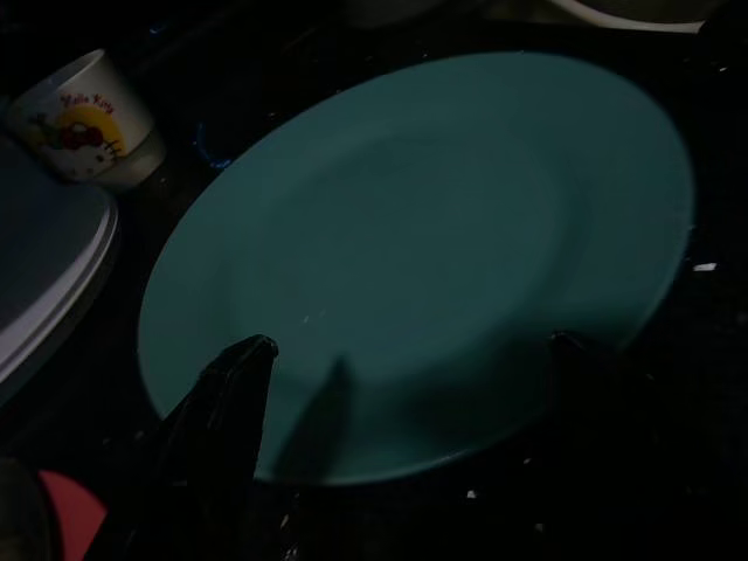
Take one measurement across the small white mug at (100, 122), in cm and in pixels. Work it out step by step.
True size ≈ 8.1 cm
Opposite edges: (46, 163), (135, 97)
Apparent size = √((135 - 46)² + (163 - 97)²) = 111 px
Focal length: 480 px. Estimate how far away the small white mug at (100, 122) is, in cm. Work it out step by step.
Depth = focal length · true size / apparent size = 480 · 8.1 / 111 = 35.0 cm
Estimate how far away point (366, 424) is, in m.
0.132
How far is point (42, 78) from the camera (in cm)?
37.4
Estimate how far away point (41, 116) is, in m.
0.317
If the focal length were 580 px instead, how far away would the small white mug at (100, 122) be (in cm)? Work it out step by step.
Depth = focal length · true size / apparent size = 580 · 8.1 / 111 = 42.3 cm
